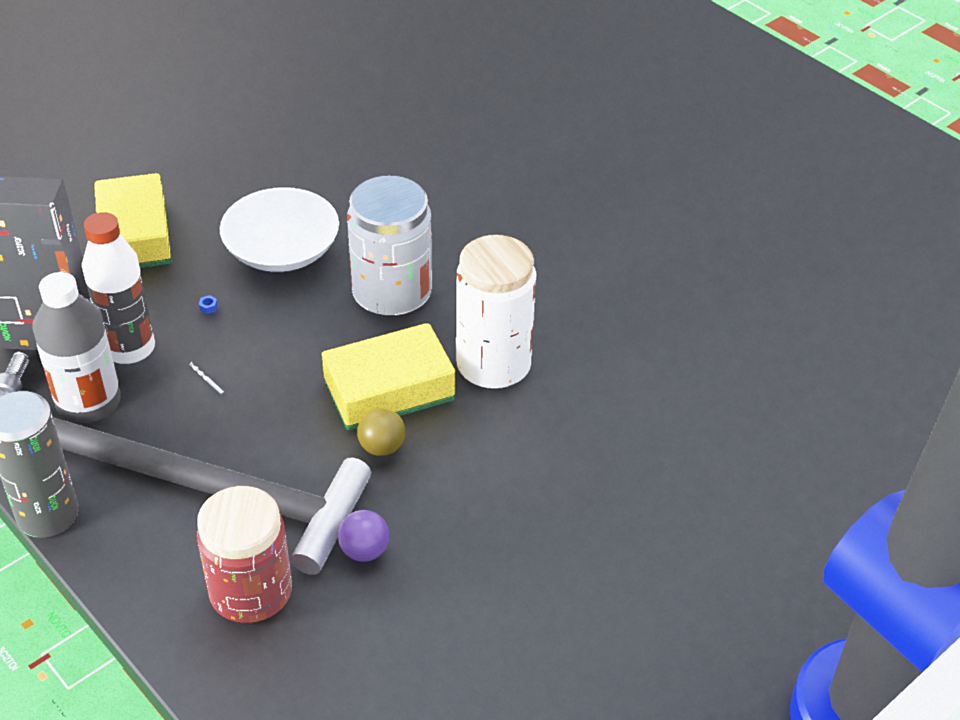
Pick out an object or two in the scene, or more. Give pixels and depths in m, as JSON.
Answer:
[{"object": "sponge", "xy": [138, 215], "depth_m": 1.473}]

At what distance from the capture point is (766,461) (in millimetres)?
1309

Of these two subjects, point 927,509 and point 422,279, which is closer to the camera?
point 927,509

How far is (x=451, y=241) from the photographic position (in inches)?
59.48

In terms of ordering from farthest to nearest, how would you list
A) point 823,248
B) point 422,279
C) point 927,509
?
point 823,248
point 422,279
point 927,509

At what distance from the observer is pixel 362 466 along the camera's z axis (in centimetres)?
126.7

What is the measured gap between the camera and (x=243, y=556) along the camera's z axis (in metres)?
1.116

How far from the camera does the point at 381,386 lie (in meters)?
1.312

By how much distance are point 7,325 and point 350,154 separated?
0.433 m

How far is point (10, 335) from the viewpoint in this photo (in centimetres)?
137.9

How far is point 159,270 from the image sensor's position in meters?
1.473

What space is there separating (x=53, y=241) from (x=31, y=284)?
6.3 cm

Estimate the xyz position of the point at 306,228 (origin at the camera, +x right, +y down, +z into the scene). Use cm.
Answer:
(-18.1, -13.7, 151.3)

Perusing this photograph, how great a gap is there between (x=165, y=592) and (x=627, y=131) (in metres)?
0.765

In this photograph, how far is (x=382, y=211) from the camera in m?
1.357

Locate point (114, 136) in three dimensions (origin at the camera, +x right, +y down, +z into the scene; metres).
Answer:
(-0.410, -0.251, 1.626)

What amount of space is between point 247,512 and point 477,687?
227mm

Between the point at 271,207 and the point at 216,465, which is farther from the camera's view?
the point at 271,207
